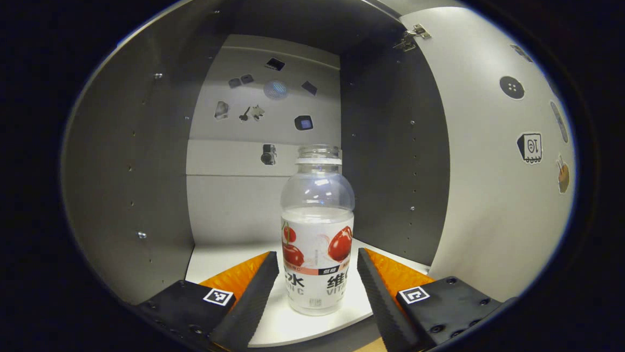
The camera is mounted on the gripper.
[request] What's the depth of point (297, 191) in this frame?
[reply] 5.4 inches
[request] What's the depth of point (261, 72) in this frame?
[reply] 13.2 inches
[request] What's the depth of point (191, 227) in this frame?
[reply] 10.7 inches
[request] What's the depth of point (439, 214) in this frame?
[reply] 7.9 inches
